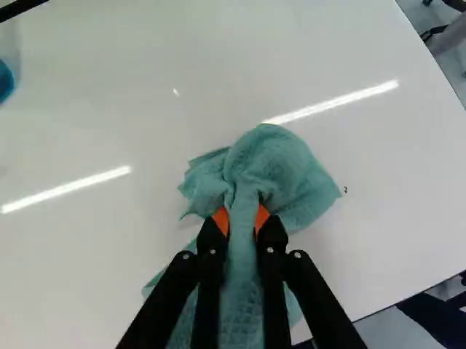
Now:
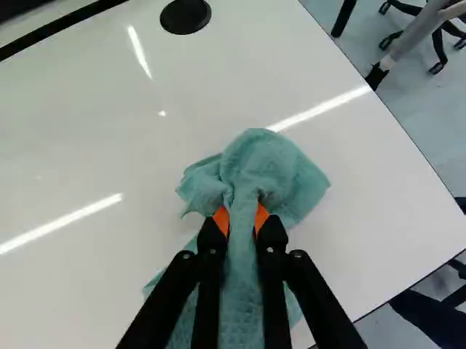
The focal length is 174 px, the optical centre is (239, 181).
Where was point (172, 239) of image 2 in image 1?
hidden
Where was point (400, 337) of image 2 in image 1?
[403, 337]
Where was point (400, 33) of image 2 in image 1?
[444, 29]
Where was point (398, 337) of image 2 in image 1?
[401, 336]
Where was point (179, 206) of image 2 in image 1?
hidden
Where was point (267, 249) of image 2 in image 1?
on the gripper
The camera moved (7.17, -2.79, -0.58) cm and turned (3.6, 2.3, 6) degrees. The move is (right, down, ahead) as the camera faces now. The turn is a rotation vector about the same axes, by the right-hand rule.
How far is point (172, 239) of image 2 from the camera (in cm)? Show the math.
In image 1: hidden, so can't triangulate
Depth by eye ≈ 21.0 cm
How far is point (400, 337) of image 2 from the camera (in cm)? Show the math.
In image 1: (403, 337)
Lens distortion: too large to triangulate
Depth by eye ≈ 81.8 cm
